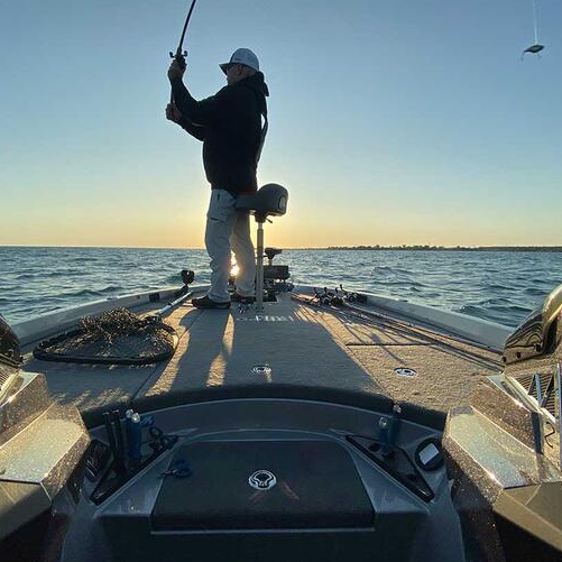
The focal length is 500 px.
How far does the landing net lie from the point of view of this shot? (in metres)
Approximately 2.44 m.

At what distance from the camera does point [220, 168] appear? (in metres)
Approximately 3.42 m.

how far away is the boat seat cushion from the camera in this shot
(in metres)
Approximately 3.40 m.

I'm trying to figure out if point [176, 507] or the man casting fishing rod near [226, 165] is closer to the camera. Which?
Point [176, 507].

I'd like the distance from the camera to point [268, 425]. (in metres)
Approximately 1.88 m.

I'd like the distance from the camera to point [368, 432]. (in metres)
Approximately 1.84 m.

